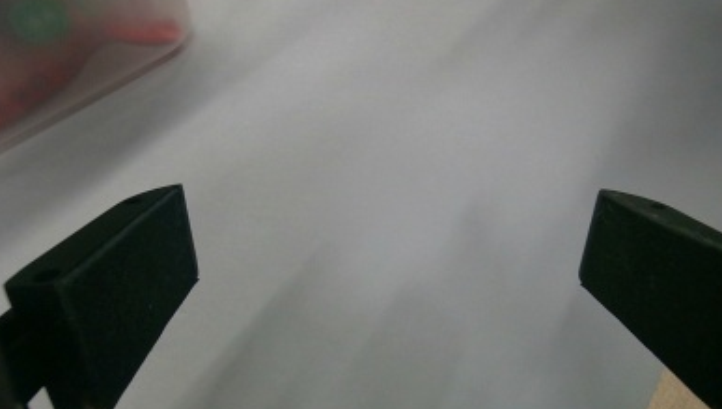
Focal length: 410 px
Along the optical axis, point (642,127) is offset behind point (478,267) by 3.2 centimeters.
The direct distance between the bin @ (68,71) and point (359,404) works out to 16.1 centimeters.
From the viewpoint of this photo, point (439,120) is 16.9 centimeters away.
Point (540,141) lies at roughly 16.3 centimeters from the camera.
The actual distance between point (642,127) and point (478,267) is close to 9.9 centimeters.
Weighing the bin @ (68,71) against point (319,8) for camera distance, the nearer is the bin @ (68,71).
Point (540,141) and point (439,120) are 4.1 centimeters apart.
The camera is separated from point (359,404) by 11.4 centimeters.
